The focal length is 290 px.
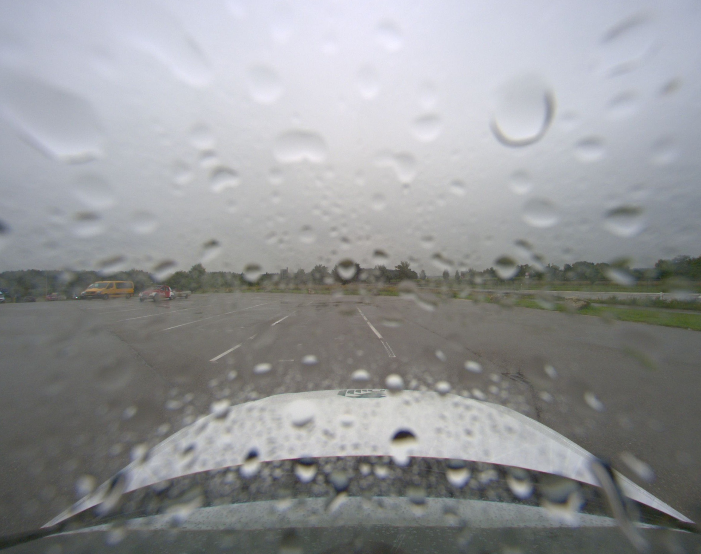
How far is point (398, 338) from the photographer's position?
765 cm

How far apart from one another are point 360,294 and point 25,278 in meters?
97.4

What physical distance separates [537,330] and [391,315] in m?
6.28

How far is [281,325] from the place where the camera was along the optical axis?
10677 mm

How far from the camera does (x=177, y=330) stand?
9752 millimetres

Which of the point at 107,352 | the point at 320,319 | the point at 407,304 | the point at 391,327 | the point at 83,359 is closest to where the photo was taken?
the point at 83,359

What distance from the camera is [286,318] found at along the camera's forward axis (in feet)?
42.0

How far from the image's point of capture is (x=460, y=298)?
74.5 ft

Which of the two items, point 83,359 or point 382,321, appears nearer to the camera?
point 83,359

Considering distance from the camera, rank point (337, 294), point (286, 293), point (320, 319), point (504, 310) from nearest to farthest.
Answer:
point (320, 319)
point (504, 310)
point (337, 294)
point (286, 293)

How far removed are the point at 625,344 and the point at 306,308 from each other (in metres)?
14.8

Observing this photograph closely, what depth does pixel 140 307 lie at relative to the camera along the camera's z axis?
89.3 ft

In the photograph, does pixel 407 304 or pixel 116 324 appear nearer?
pixel 116 324

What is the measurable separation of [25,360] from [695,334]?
15.1 metres

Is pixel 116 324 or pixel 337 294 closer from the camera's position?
pixel 116 324

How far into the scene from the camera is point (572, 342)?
645 cm

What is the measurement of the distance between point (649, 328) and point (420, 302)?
41.9 feet

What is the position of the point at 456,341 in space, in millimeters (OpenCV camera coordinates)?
(2626, 1570, 7047)

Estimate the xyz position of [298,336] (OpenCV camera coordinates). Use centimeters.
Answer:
(-152, 170, 848)

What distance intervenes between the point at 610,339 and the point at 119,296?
154 ft

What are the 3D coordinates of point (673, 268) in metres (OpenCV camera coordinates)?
(76.58, -1.94, 66.79)

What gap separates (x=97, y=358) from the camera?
20.7 feet

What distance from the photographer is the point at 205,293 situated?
6458 centimetres
